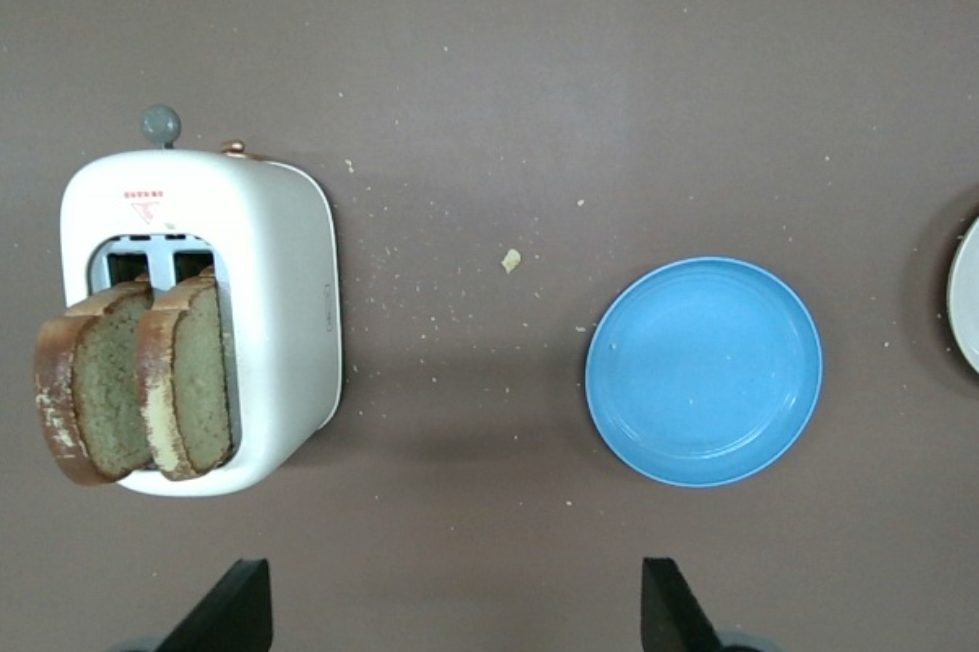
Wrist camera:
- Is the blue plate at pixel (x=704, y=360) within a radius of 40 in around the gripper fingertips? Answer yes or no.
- yes
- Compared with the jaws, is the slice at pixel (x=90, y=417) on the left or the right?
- left
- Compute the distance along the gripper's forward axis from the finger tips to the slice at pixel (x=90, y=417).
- 168 mm
